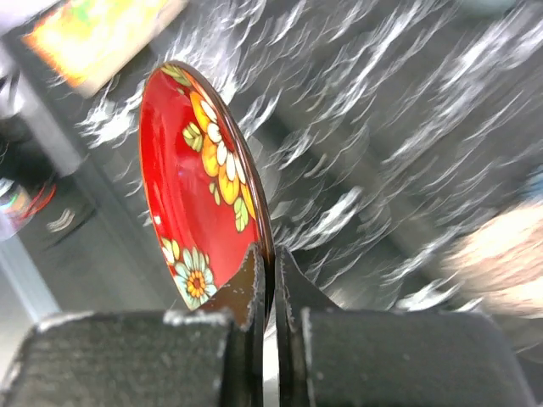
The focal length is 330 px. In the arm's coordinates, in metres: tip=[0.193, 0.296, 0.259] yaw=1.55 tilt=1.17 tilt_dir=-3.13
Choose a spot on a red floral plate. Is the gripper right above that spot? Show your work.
Red floral plate: at (204, 192)
Going straight down, the gripper lands at: (270, 250)
Gap right in the picture ≈ -0.040 m
Gap up in the picture ≈ 0.037 m
Picture right, in the arm's axes = (cos(yaw), sin(yaw)) = (cos(1.55), sin(1.55)) = (0.021, 1.000)
Picture up, in the arm's axes = (-sin(yaw), cos(yaw)) = (-1.000, 0.021)
Move = gap right * picture right + gap up * picture up = -0.040 * (0.021, 1.000) + 0.037 * (-1.000, 0.021) = (-0.038, -0.039) m
Goal = tip + move = (0.193, 0.296) + (-0.038, -0.039) = (0.155, 0.257) m
Length of the move = sqrt((-0.038)^2 + (-0.039)^2) = 0.054 m
Lined up (within 0.02 m)? 0.054 >= 0.02, so no
